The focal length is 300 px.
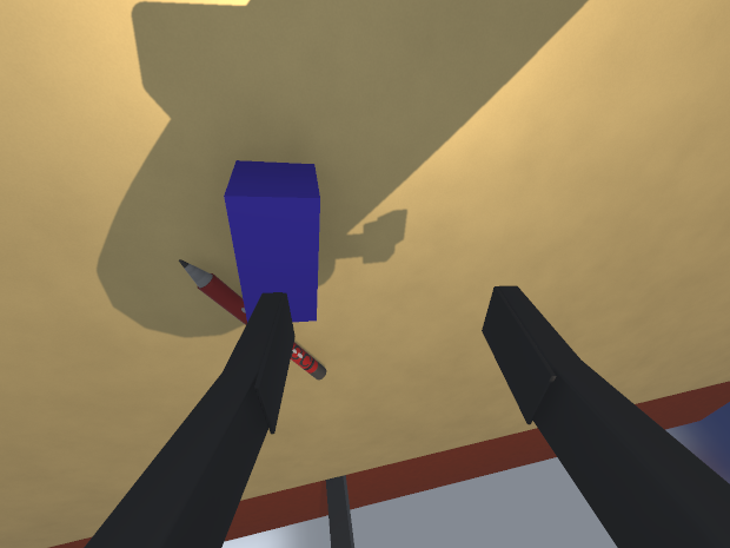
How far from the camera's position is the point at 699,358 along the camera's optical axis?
411 mm

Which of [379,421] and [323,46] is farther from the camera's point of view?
[379,421]

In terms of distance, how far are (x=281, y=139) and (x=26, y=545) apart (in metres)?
0.626

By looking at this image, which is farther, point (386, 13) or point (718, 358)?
point (718, 358)

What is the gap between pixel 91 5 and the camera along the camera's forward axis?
0.098 meters

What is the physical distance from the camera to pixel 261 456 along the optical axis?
0.352 metres

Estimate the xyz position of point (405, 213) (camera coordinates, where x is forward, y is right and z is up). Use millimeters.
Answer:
(173, 23, 34)

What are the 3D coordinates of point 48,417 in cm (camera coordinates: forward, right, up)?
(23.2, -24.1, -11.0)

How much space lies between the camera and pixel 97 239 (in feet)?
0.489

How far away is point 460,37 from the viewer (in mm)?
123

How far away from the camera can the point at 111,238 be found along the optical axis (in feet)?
0.492

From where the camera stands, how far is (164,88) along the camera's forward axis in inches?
4.55

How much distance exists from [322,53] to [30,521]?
0.567 metres

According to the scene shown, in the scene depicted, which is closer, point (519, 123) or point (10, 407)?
point (519, 123)

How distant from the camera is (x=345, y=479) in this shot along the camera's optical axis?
2478 mm

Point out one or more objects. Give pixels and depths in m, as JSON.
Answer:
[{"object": "block", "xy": [276, 232], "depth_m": 0.125}, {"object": "marker", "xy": [237, 309], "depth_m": 0.182}]

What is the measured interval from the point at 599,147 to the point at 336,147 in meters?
0.146

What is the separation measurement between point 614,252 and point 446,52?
0.661 feet
